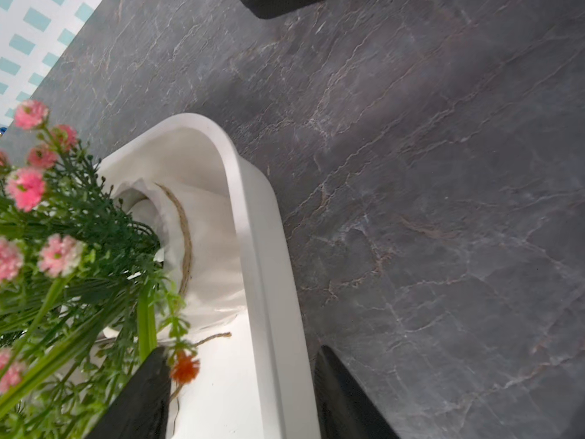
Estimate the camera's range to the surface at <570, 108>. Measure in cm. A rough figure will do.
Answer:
15 cm
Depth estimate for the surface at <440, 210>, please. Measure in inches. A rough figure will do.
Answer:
6 in
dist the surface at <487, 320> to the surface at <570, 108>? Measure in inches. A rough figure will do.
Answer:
4 in
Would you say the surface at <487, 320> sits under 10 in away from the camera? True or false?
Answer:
true
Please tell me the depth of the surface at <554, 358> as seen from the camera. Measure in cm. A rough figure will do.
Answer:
14 cm
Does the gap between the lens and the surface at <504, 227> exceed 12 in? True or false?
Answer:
false
